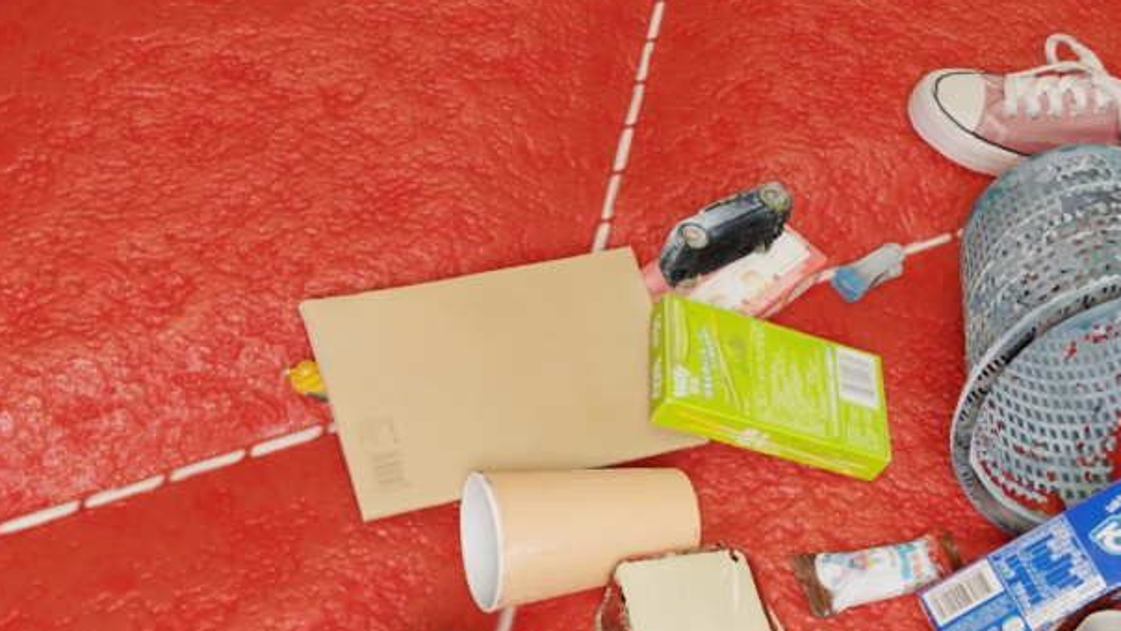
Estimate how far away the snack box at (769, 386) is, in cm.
105.7
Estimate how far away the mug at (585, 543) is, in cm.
96.7
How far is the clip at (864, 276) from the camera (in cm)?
116.7
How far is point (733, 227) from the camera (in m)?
1.085
